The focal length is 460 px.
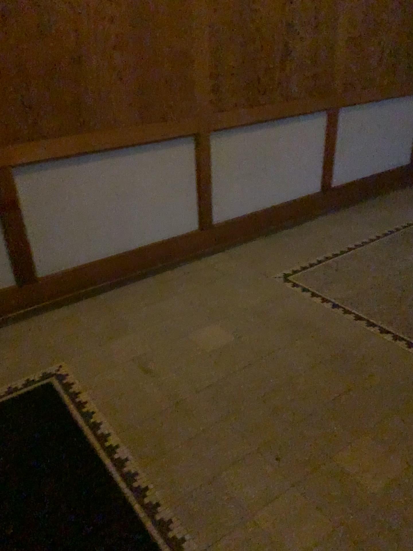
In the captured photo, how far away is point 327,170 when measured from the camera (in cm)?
386

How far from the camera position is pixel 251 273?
3.10 m

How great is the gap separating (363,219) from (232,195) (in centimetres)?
124

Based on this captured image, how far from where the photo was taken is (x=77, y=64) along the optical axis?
7.74ft

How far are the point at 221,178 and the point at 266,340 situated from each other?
131 cm

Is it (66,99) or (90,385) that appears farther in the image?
(66,99)

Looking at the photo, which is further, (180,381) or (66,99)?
(66,99)

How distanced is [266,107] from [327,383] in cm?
198

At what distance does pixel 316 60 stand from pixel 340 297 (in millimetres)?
1742

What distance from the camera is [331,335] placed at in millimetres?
2449

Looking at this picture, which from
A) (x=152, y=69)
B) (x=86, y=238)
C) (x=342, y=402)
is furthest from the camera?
(x=86, y=238)

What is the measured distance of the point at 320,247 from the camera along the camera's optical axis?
342 centimetres

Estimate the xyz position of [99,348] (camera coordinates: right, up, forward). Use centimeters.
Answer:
(-56, -41, 241)

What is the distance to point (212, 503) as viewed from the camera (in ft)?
5.25

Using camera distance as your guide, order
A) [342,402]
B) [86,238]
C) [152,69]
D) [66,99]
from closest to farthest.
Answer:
1. [342,402]
2. [66,99]
3. [152,69]
4. [86,238]

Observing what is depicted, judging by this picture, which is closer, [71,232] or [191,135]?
[71,232]

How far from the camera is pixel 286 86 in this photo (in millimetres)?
3227

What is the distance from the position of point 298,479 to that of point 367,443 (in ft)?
1.11

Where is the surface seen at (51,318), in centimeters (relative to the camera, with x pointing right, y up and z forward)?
(-90, -29, 269)

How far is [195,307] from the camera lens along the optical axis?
273cm

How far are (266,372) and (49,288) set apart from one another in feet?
4.56

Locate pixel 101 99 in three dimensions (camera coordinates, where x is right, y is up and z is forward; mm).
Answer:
(-567, 924, 2494)

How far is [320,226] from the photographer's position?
12.4 ft
